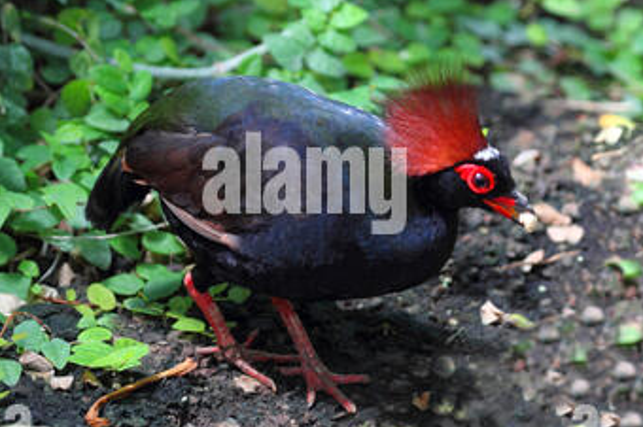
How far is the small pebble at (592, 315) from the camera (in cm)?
352.7
